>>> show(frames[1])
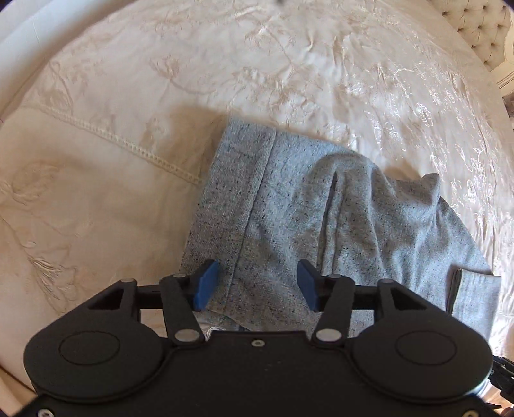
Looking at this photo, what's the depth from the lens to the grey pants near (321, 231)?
Approx. 19.8 centimetres.

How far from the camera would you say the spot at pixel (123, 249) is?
Approx. 15.7 centimetres.

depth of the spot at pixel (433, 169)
Approx. 30.3 centimetres.

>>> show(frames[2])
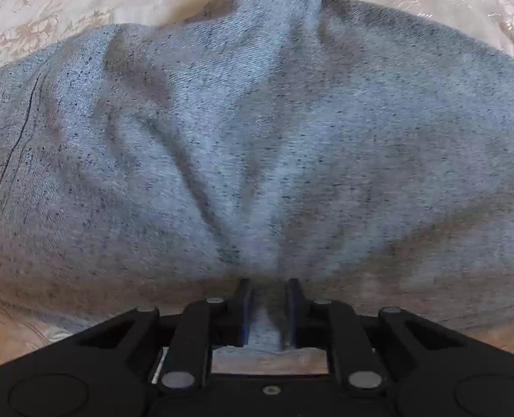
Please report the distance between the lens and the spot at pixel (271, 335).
Approx. 14.1 centimetres.

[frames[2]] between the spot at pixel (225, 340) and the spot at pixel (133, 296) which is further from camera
The spot at pixel (133, 296).

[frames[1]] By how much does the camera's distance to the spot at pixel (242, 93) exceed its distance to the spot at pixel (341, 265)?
Approx. 3.2 centimetres.

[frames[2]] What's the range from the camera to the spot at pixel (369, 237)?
Approx. 15.0 centimetres.

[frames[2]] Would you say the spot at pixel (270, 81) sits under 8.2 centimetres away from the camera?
No.

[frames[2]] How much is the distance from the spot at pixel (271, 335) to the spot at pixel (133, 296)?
Approx. 7.0 centimetres.

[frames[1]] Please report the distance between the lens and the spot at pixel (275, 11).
Approx. 28.8 centimetres.

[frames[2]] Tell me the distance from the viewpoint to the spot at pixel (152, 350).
Approx. 8.2 centimetres.

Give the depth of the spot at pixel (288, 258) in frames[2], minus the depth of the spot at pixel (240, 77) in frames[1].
-7.4 centimetres.

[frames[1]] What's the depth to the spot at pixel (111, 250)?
Approx. 15.4 centimetres.

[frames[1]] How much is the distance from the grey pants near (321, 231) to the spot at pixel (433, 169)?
Approx. 26.0 centimetres.

